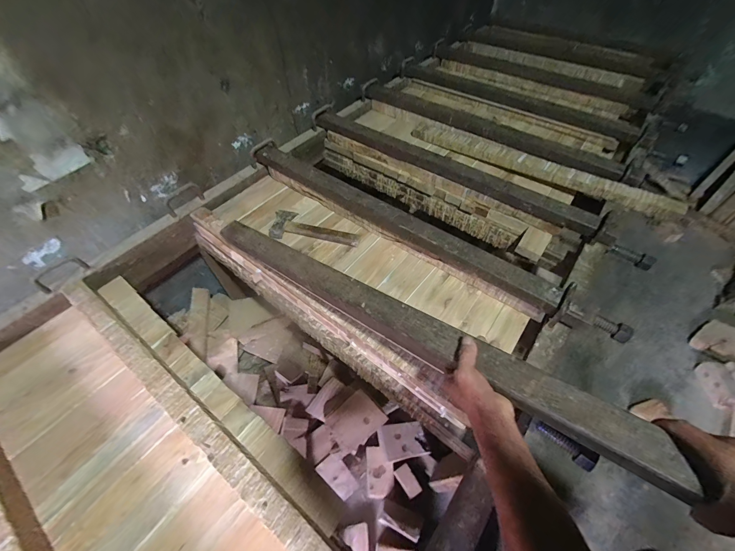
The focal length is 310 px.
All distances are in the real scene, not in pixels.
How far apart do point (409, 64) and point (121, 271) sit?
4.828 feet

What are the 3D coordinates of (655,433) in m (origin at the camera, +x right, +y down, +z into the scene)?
(0.358, 0.197, 0.388)

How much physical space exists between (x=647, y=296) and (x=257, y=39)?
82.53 inches

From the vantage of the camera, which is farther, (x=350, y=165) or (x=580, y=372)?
(x=580, y=372)

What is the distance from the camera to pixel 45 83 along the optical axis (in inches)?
27.25

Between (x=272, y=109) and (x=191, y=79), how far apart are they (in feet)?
1.040

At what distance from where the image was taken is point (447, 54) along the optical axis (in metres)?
1.677

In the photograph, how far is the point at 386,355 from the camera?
2.284 ft

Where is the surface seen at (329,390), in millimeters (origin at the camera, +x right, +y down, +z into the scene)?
(-147, 442, 1195)

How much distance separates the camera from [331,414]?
1102 mm

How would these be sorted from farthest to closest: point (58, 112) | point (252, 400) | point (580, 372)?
point (580, 372), point (252, 400), point (58, 112)

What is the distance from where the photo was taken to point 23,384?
2.400 ft

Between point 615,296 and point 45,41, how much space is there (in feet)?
7.417

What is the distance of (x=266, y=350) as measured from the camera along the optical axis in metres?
1.322

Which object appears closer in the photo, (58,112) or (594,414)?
(594,414)

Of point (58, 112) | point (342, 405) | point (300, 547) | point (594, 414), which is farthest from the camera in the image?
point (342, 405)

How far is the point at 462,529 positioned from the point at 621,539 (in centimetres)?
109.8

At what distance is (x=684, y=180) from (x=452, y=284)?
7.518ft

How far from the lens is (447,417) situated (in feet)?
2.262

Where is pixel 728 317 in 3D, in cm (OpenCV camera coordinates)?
(175.4, 20.2, 151.4)

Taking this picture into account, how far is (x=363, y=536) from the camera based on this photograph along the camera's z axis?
3.563ft

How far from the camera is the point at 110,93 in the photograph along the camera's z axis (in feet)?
2.594

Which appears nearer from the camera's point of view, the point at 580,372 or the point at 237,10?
the point at 237,10
